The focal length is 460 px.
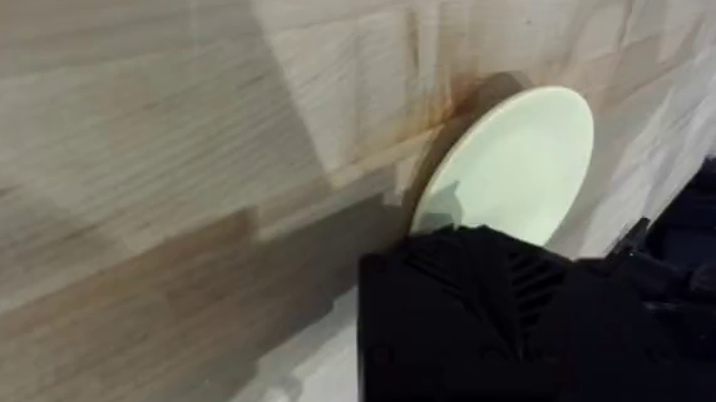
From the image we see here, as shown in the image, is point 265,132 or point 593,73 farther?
point 593,73

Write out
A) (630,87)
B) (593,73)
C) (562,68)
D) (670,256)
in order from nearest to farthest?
(562,68) → (593,73) → (630,87) → (670,256)

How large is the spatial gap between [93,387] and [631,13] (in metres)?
0.329

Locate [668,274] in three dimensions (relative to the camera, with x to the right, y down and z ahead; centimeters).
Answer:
(36.9, 8.8, 55.1)

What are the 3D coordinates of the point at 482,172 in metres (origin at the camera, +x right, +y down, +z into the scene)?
(0.054, -0.012, 0.199)

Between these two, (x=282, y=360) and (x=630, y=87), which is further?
(x=630, y=87)

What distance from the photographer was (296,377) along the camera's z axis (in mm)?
181

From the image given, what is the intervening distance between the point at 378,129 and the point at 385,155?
0.012m

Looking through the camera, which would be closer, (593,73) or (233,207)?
(233,207)

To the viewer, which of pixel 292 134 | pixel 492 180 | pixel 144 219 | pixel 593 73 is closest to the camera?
pixel 144 219

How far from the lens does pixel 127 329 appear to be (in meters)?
0.115

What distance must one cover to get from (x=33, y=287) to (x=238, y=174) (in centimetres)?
5.1

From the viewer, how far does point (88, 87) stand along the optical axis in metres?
0.087

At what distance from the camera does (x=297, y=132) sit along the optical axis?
129 millimetres

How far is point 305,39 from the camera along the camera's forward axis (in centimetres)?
11.8

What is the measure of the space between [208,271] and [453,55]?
0.113 m

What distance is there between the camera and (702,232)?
56.15 inches

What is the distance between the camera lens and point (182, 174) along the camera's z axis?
0.355ft

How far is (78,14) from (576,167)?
0.705 feet

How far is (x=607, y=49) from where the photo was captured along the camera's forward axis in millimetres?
279

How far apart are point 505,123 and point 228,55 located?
0.133 m

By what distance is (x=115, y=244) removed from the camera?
0.340ft

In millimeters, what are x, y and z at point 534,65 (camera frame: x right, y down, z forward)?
(83, -64, 218)
